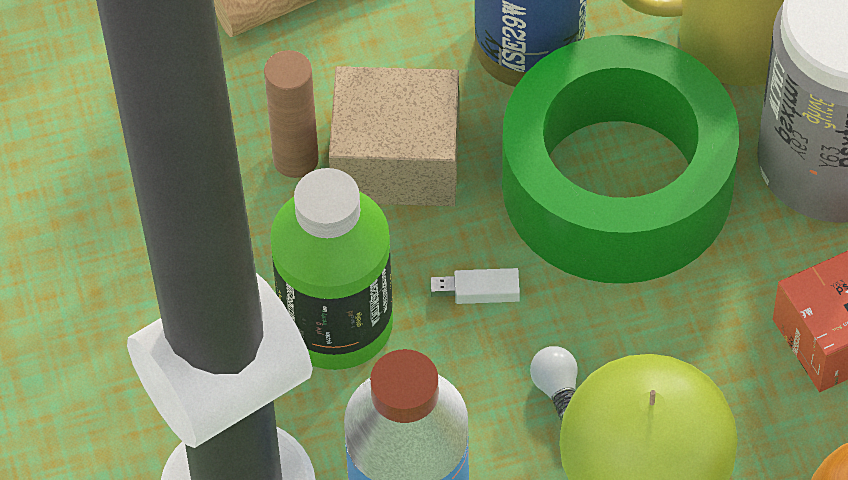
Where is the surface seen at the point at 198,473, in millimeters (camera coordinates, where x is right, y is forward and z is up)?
(-101, 1466, -105)

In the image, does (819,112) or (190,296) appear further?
(819,112)

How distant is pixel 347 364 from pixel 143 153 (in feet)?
1.136

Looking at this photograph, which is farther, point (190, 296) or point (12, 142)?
point (12, 142)

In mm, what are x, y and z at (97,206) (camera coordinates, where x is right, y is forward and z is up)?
(-163, 1629, 17)

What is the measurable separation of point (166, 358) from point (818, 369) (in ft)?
1.137

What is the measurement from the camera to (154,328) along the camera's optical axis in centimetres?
138.9

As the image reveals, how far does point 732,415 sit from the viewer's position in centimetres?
150.6

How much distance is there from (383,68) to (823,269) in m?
0.241

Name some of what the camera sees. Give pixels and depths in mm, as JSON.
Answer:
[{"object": "box", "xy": [397, 133], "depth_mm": 1598}, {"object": "bottle", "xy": [334, 269], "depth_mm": 1507}]

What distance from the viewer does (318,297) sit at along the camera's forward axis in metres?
1.520

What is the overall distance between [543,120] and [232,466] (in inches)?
10.21

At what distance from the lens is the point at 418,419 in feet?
4.700

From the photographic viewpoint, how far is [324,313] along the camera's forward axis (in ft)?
5.027

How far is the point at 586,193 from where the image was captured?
1572 millimetres

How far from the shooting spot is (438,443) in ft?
4.742

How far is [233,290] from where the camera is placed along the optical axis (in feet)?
4.373

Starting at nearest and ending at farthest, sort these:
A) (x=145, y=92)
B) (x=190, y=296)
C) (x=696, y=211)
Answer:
(x=145, y=92), (x=190, y=296), (x=696, y=211)
